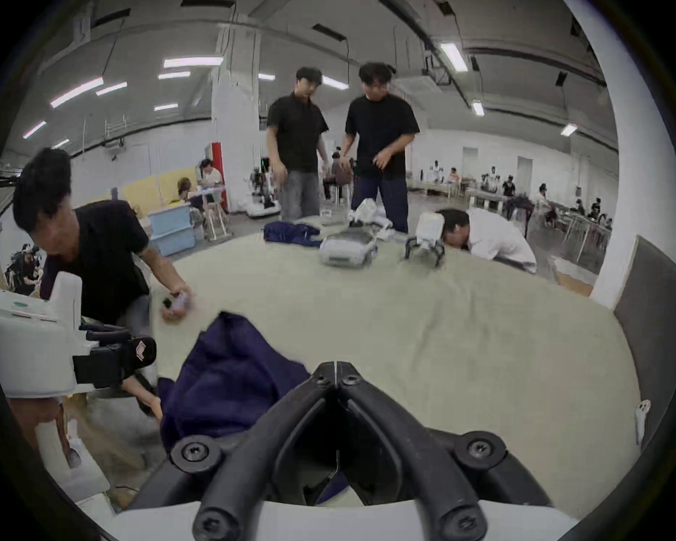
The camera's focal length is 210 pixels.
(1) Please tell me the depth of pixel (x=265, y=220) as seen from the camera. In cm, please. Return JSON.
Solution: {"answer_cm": 342.9}
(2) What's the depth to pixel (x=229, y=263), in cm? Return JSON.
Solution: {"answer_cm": 78.5}
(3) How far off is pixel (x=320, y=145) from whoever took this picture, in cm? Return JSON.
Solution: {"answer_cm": 149.4}
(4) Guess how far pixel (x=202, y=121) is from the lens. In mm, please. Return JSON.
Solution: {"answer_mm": 4845}
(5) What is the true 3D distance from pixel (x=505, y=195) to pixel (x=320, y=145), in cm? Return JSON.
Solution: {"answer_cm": 778.4}
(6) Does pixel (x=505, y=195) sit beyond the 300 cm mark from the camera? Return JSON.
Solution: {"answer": true}
